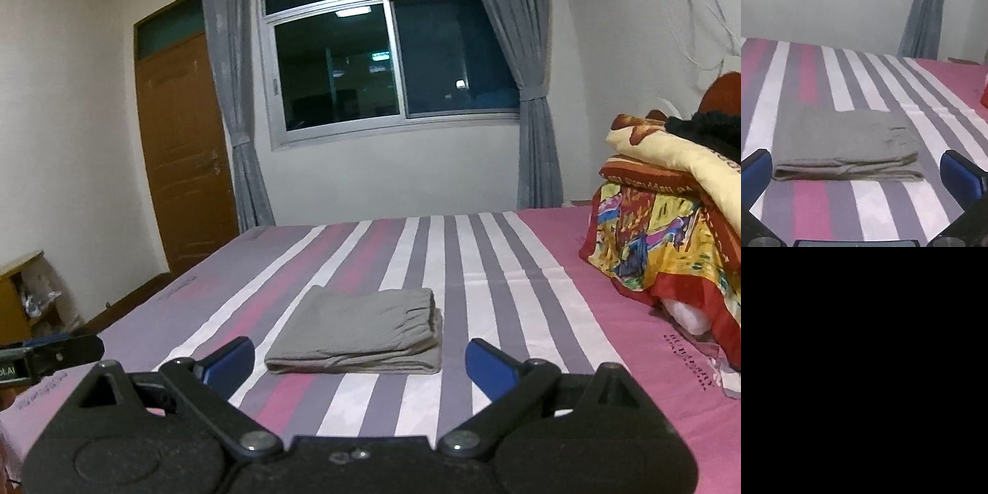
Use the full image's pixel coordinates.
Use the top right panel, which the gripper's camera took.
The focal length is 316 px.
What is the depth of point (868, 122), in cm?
68.2
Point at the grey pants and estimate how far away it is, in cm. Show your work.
Location: (847, 145)
Edges: (773, 142), (922, 144)
Apparent size = √((922 − 773)² + (144 − 142)²) = 149 px
Physical size ≈ 29.3 cm
Distance from the camera = focal length × physical size ÷ apparent size = 316 × 29.3 ÷ 149 = 62.1 cm
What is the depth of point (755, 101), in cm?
76.5
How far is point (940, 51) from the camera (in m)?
2.329
